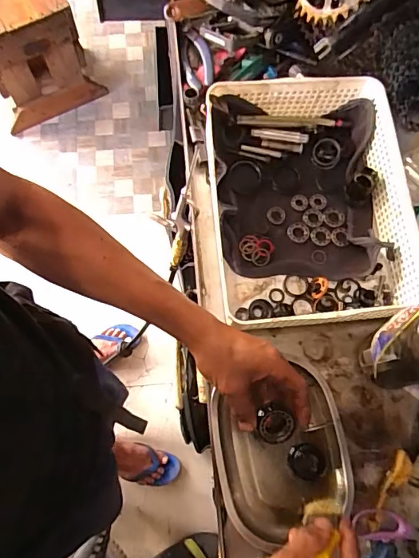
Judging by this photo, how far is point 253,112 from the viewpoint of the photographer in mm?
646

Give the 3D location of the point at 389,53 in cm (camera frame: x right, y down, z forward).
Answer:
(25.8, -32.4, 67.2)

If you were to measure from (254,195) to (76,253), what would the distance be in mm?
300

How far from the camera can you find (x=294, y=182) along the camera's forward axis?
25.74 inches

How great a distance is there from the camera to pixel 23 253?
1.458 ft

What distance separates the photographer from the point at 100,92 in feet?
5.398

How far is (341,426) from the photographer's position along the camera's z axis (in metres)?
0.551

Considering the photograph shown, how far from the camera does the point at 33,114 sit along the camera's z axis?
1592 millimetres

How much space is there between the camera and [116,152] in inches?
63.39

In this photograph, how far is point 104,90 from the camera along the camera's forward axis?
1645mm

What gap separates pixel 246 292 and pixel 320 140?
25.3 centimetres

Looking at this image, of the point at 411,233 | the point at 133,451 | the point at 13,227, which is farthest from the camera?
the point at 133,451

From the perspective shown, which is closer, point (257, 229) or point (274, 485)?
point (274, 485)

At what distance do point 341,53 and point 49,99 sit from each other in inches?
54.57

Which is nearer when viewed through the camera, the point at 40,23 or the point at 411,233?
the point at 411,233

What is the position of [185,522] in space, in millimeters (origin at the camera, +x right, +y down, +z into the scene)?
(-69, 692, 1242)

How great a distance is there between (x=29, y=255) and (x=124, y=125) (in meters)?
1.347

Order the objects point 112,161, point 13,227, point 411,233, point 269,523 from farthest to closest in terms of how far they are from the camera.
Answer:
point 112,161
point 411,233
point 269,523
point 13,227

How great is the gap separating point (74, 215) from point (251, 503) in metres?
0.385

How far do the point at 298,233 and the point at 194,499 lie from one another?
957 mm

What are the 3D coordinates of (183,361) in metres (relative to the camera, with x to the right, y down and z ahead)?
(-0.051, 0.163, 0.873)

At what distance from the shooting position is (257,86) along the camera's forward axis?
2.008 feet

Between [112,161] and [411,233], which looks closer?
[411,233]
